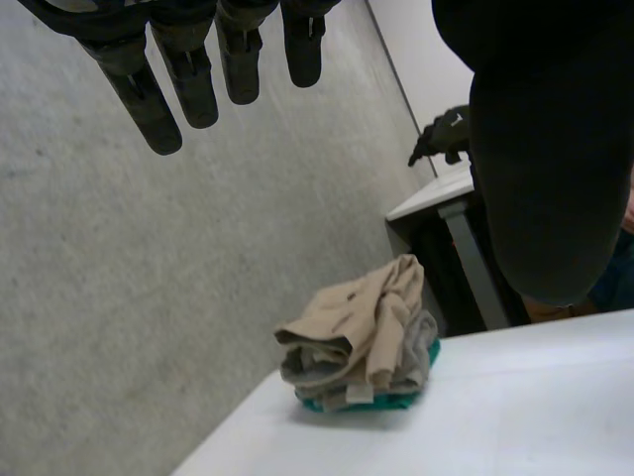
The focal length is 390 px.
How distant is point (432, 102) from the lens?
2.40 meters

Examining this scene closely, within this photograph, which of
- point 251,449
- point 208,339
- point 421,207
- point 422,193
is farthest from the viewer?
point 422,193

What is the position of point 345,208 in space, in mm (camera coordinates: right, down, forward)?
(103, -123, 1471)

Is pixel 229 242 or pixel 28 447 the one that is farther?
pixel 229 242

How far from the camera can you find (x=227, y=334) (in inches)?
33.81

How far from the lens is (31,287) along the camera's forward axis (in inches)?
23.10

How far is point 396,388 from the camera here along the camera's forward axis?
54.8 cm

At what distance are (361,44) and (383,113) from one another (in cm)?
42.6

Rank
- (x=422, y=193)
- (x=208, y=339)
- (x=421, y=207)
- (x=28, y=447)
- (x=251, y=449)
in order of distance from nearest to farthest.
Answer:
(x=28, y=447)
(x=251, y=449)
(x=208, y=339)
(x=421, y=207)
(x=422, y=193)

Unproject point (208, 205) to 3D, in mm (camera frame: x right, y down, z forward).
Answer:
(-260, -85, 925)

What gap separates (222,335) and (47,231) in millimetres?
390

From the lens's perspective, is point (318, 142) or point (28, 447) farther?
point (318, 142)

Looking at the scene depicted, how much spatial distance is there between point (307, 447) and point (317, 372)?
0.350 ft

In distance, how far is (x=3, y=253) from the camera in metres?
0.57

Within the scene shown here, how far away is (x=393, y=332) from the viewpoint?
1.681 feet

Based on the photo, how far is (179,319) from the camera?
774 mm

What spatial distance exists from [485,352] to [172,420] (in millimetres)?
558

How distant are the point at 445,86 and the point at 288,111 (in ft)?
4.62

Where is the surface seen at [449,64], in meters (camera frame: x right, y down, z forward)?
(0.778, -1.046, 2.291)

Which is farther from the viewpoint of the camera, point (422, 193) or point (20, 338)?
point (422, 193)

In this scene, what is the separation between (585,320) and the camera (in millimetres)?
575

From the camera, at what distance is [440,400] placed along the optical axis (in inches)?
21.41

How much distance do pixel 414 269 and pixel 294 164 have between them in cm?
77.1
